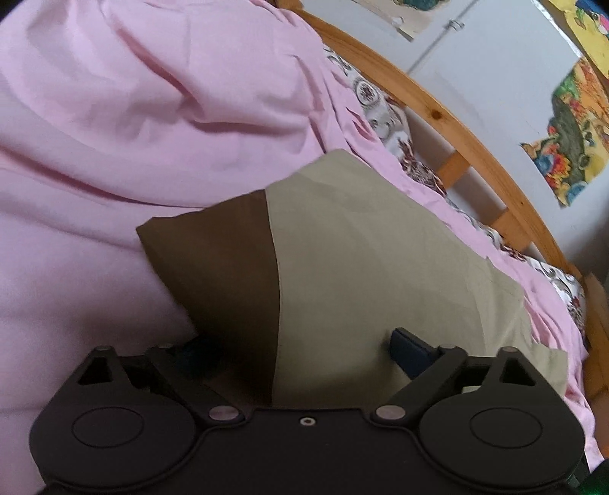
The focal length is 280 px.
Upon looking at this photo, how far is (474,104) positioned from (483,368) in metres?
0.667

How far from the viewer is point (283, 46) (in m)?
0.234

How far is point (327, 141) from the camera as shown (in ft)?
1.067

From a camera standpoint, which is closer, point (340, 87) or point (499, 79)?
point (340, 87)

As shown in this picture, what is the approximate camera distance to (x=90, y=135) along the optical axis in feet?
0.332

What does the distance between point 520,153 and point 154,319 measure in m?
0.776

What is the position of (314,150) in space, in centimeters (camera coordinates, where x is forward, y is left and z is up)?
(31.6, -0.6, 12.9)

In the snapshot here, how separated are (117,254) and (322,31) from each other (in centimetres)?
60.0

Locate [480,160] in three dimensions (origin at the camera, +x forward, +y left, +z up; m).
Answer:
(0.511, -0.371, 0.220)

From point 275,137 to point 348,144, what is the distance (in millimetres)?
158

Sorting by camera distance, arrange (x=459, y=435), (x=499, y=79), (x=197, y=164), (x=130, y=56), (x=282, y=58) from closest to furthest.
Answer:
1. (x=459, y=435)
2. (x=130, y=56)
3. (x=197, y=164)
4. (x=282, y=58)
5. (x=499, y=79)

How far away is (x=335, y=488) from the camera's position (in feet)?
0.126

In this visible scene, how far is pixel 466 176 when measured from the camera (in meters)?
0.563

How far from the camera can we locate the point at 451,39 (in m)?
0.436

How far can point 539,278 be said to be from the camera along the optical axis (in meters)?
0.471

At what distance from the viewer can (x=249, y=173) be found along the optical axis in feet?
0.698

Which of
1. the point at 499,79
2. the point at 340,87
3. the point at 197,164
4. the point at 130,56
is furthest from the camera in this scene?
the point at 499,79

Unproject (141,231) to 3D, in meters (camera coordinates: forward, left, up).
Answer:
(0.122, 0.082, 0.015)

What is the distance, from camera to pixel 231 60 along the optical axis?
6.93 inches

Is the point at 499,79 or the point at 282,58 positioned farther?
the point at 499,79

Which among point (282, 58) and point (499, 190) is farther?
point (499, 190)

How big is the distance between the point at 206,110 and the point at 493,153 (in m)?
0.660

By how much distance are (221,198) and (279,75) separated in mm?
142
